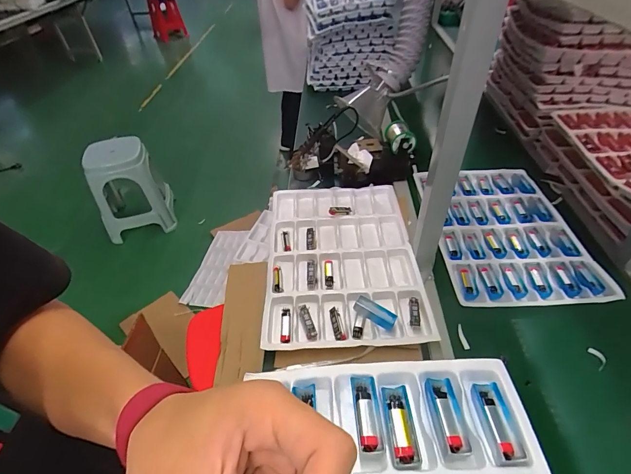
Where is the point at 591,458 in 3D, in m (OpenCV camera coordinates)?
(0.436, 0.350, 0.546)

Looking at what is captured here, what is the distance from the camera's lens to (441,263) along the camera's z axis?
737 millimetres

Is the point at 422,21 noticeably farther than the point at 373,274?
Yes

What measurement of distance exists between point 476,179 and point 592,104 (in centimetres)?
39.2

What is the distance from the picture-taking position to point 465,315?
682mm

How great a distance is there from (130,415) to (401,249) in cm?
64.9

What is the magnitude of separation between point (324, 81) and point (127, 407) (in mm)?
1424

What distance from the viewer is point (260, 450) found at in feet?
0.50

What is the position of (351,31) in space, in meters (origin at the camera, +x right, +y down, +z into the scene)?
(0.131, -0.728, 1.259)

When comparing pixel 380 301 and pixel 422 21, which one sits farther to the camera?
pixel 422 21

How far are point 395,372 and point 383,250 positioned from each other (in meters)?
0.38

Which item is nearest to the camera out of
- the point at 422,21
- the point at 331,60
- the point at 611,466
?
the point at 611,466

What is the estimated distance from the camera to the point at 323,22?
48.08 inches

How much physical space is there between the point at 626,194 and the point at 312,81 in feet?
3.62

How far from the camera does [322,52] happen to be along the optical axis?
1.31 m

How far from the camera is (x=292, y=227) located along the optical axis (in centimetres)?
84.8

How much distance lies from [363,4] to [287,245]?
925mm

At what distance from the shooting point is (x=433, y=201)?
73.7 centimetres

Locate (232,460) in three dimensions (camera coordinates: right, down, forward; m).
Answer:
(-0.034, 0.091, 0.144)

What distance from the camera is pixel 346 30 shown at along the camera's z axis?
1249mm

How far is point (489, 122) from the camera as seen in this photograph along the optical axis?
128.2cm

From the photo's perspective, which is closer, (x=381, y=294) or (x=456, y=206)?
(x=381, y=294)

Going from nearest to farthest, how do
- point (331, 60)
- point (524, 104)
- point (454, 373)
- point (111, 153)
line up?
point (454, 373)
point (524, 104)
point (331, 60)
point (111, 153)
